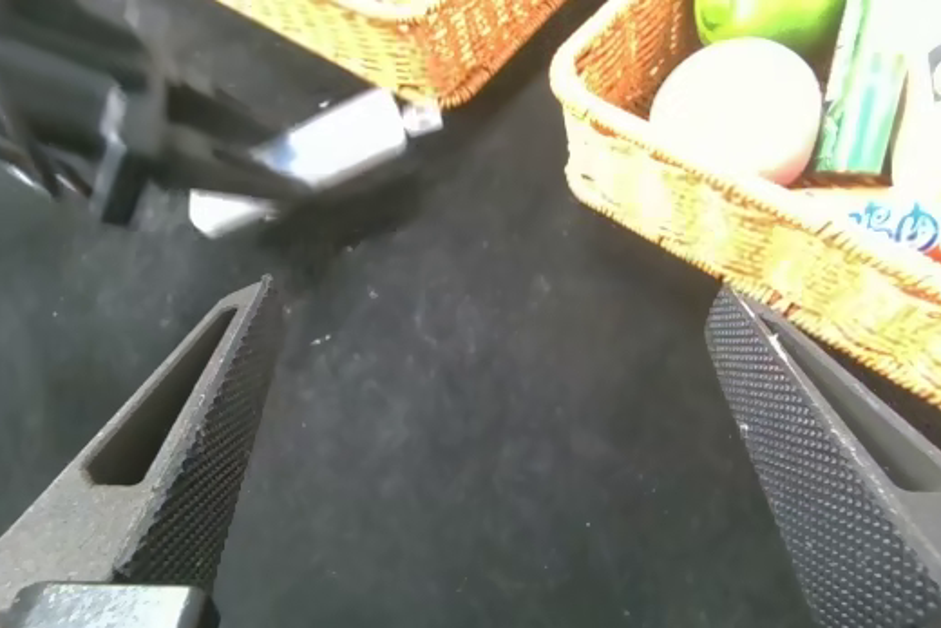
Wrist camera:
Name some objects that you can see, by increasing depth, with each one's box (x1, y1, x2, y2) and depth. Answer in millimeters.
- green tube package: [813, 0, 907, 174], 235 mm
- pale pink ball: [650, 38, 822, 185], 242 mm

